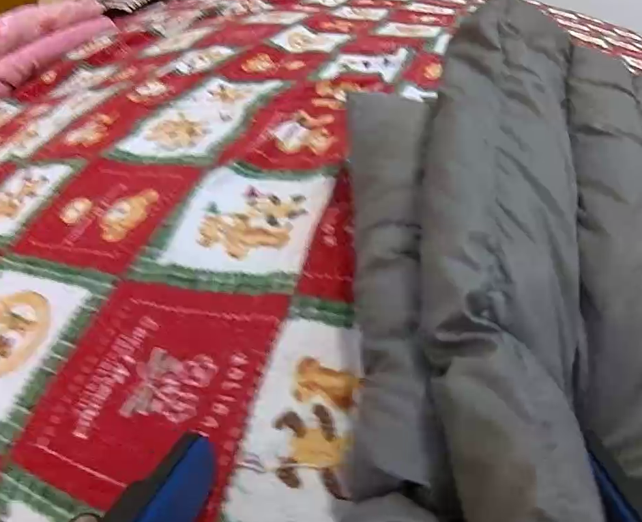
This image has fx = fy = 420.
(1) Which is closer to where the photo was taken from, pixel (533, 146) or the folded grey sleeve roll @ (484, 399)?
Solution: Going with the folded grey sleeve roll @ (484, 399).
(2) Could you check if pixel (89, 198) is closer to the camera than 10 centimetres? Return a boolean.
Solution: False
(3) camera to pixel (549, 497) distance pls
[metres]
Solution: Depth: 0.059 metres.
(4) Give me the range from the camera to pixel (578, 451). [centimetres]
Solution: Looks like 6.7 centimetres.
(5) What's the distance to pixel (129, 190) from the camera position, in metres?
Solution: Depth: 0.225 metres.
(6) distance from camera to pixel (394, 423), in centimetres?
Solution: 9.0 centimetres, roughly.
